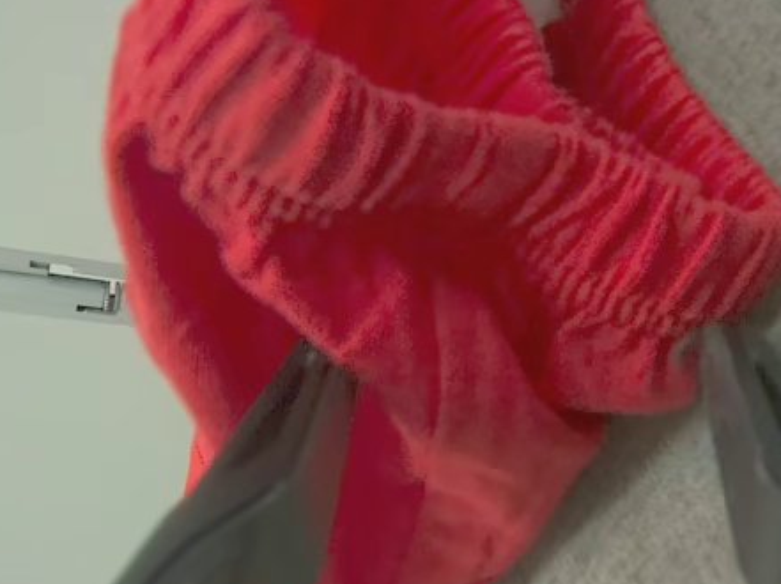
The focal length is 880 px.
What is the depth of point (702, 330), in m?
0.100
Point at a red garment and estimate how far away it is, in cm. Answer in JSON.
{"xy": [438, 190], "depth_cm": 8.8}
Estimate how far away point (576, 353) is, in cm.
10.3
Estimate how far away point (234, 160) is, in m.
0.081
